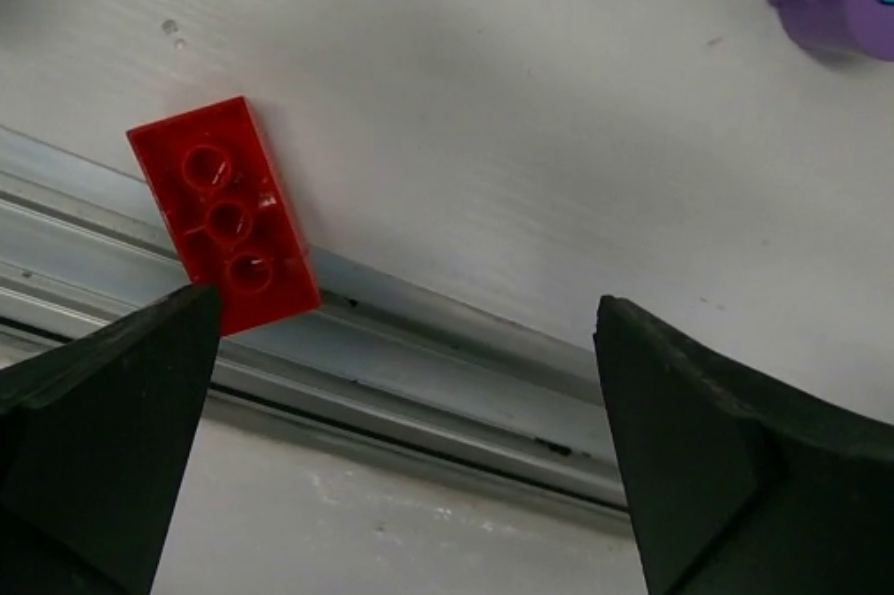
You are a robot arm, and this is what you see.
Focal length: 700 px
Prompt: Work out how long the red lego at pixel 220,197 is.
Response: 62 mm

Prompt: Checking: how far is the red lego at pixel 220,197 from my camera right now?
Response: 189 mm

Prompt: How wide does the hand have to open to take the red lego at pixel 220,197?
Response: 33 mm

